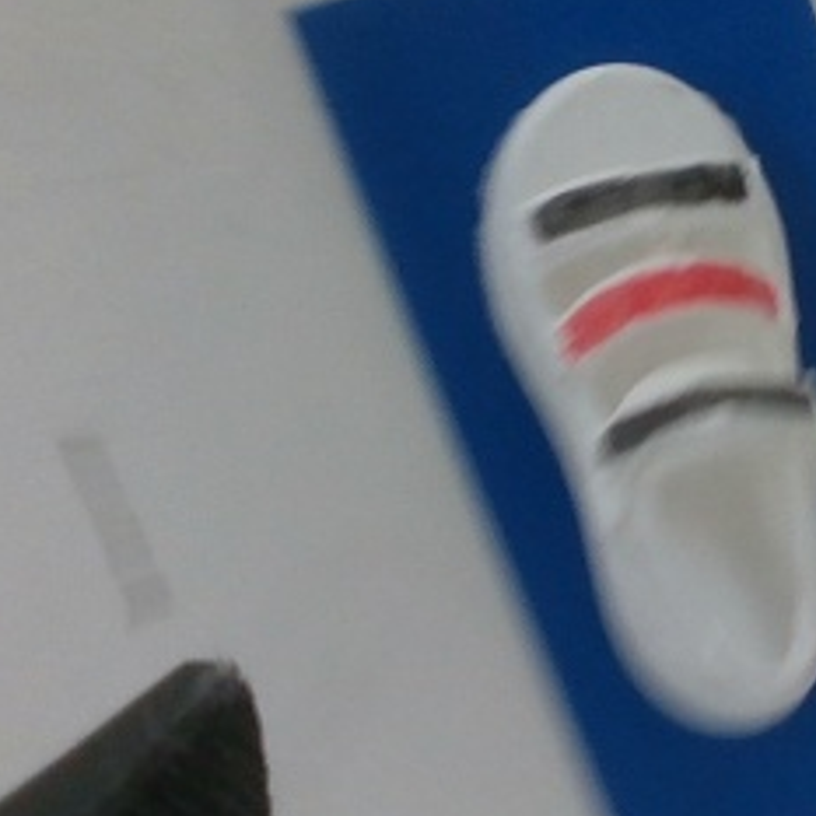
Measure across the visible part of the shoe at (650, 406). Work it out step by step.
True span ≈ 4.8 cm
Edges: (554, 439), (800, 357)
Apparent span = sqrt((800 - 554)^2 + (439 - 357)^2) = 259 px
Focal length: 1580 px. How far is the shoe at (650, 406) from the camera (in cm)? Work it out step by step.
Depth = focal length * true span / apparent span = 1580 * 4.8 / 259 = 29.3 cm
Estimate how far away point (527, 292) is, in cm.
29.0
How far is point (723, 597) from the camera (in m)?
0.28
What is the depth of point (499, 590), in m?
0.31
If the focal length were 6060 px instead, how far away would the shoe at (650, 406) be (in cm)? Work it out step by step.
Depth = focal length * true span / apparent span = 6060 * 4.8 / 259 = 112.3 cm
